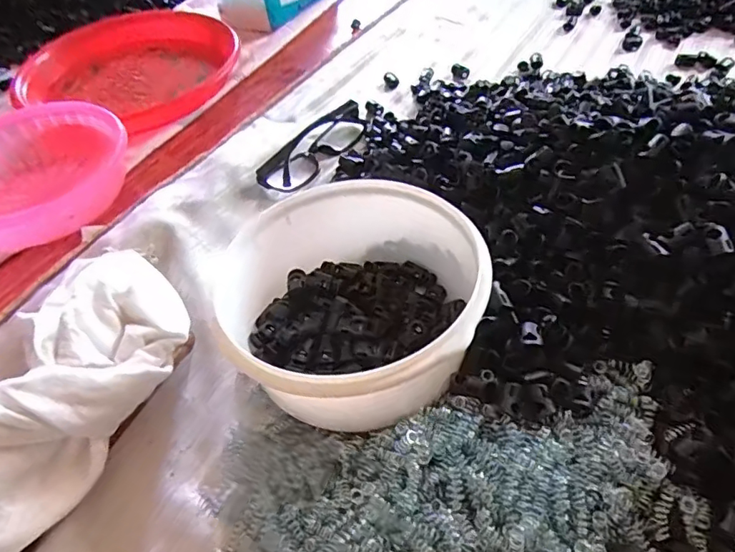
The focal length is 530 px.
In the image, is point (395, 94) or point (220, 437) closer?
point (220, 437)

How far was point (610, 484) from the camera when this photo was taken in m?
0.275

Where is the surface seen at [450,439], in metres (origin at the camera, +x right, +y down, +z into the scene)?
(0.045, 0.088, 0.288)

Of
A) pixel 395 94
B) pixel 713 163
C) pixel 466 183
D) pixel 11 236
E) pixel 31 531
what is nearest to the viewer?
pixel 31 531

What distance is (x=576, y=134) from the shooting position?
0.362 meters

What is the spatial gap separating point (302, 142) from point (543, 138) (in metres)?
0.244

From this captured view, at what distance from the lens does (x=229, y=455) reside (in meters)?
0.326

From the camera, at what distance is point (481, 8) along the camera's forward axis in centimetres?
70.5

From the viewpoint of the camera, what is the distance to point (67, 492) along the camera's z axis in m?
0.303

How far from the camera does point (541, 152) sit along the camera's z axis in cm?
36.3

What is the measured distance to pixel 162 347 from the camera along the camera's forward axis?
35.2 cm

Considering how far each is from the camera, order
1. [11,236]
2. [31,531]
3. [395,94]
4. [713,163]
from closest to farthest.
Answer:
[31,531], [713,163], [11,236], [395,94]

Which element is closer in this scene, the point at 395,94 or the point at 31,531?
the point at 31,531

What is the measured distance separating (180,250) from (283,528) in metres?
0.248

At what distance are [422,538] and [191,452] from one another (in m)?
0.155

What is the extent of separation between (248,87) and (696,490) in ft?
1.895

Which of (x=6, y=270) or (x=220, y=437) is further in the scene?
(x=6, y=270)

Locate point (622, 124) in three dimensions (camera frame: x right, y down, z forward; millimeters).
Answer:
(171, -102, 357)

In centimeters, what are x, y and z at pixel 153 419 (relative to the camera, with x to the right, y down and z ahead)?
(-14.3, 9.6, 35.6)

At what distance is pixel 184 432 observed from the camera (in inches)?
13.53

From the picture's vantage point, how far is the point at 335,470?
0.980 ft

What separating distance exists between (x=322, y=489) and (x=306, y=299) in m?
0.128

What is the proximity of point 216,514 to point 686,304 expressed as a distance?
29.1 cm
